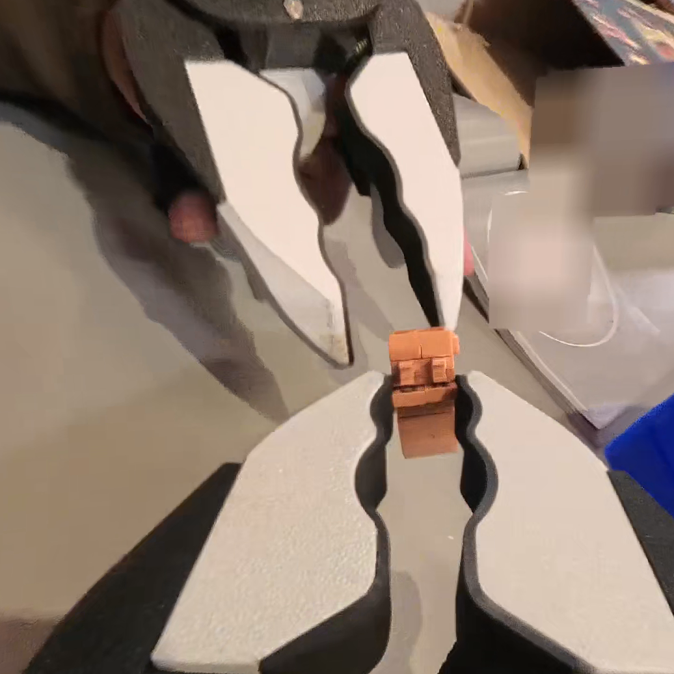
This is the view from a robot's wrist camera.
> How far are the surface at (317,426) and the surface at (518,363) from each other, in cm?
The actual distance between the surface at (317,426) and the surface at (518,363) is close to 19.4 centimetres.
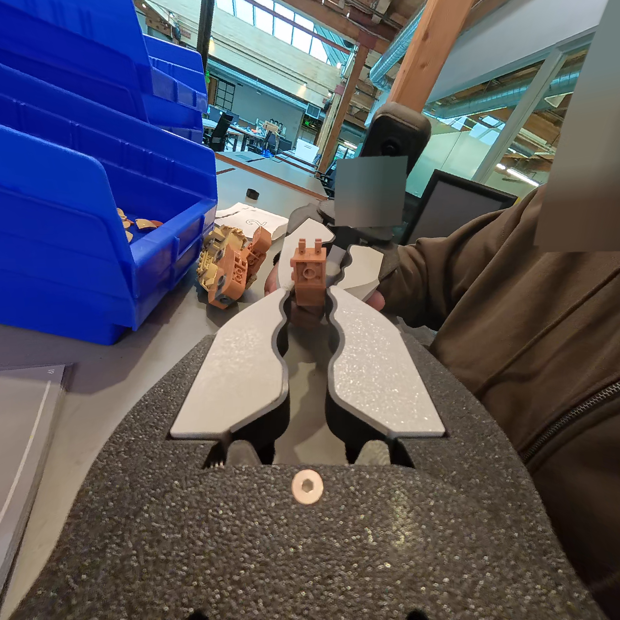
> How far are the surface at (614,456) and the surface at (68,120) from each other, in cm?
The actual distance between the surface at (614,456) and the surface at (68,120) is close to 53.6 centimetres.
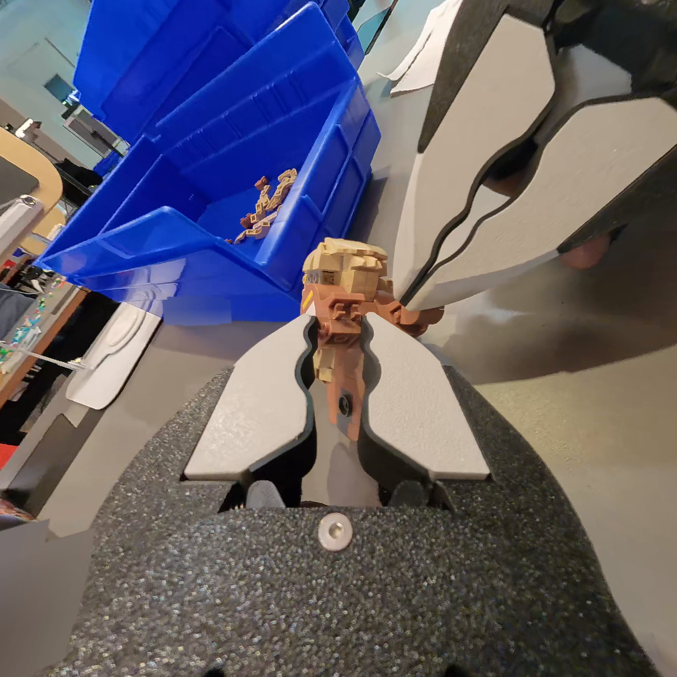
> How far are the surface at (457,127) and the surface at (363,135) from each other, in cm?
The actual distance between the surface at (457,127) and the surface at (363,135) is close to 18.4 centimetres.
